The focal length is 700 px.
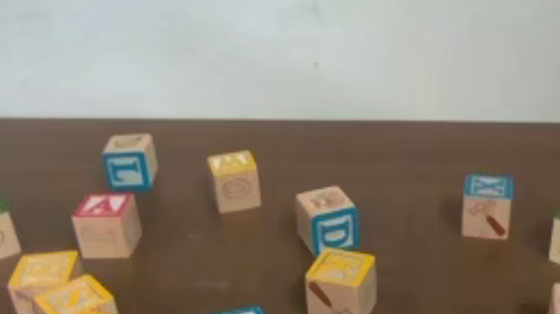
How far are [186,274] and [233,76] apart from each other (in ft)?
0.81

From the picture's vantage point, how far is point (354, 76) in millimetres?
615

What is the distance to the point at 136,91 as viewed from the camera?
658mm

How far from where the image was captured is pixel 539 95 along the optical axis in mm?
593

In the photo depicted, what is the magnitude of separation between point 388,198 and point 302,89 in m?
0.17

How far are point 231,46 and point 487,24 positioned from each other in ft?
0.72

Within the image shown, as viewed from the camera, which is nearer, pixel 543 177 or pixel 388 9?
pixel 543 177

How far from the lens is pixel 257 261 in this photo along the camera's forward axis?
0.44m

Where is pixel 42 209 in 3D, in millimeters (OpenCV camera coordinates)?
(-166, 39, 524)

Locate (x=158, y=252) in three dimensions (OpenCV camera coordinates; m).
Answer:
(-0.076, 0.062, 0.459)

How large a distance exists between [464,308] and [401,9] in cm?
29.2

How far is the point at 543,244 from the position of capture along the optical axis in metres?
0.42

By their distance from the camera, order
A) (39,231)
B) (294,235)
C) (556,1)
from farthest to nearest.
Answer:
(556,1) > (39,231) > (294,235)

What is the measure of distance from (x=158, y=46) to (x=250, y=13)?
0.290 ft

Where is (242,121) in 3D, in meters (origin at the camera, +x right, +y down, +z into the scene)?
(-0.032, -0.031, 0.649)

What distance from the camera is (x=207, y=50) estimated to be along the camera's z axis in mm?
629

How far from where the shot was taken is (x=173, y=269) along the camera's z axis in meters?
0.44

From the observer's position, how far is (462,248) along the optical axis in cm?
43.2

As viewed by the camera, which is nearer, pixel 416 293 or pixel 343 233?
pixel 416 293

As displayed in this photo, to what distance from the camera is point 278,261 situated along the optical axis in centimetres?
43.8

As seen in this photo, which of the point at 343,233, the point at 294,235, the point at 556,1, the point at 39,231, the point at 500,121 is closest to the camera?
the point at 343,233

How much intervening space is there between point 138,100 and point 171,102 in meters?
0.03

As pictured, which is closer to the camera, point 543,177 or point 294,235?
point 294,235
